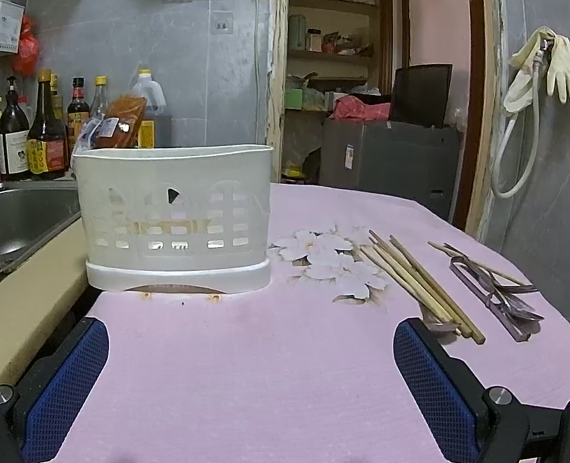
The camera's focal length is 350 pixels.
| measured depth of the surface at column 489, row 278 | 34 cm |
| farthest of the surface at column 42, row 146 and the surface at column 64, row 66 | the surface at column 64, row 66 |
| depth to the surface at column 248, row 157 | 29 cm |
